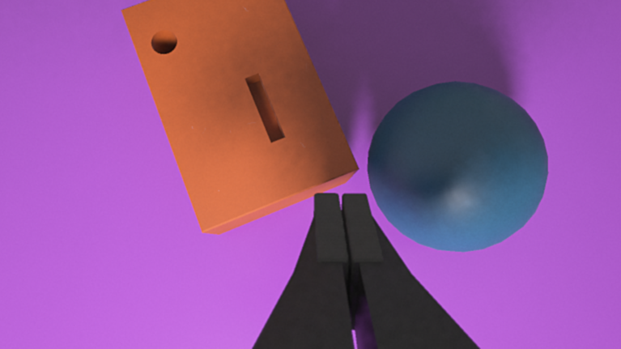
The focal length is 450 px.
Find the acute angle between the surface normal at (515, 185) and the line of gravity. 24°
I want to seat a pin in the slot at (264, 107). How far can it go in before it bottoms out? 0.3 in
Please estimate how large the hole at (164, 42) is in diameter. 0.3 in
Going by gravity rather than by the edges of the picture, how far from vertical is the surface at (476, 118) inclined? 67°
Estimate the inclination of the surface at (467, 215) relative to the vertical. 52°
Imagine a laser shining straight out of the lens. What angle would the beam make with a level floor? 81°
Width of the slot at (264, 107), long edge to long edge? 0.2 in
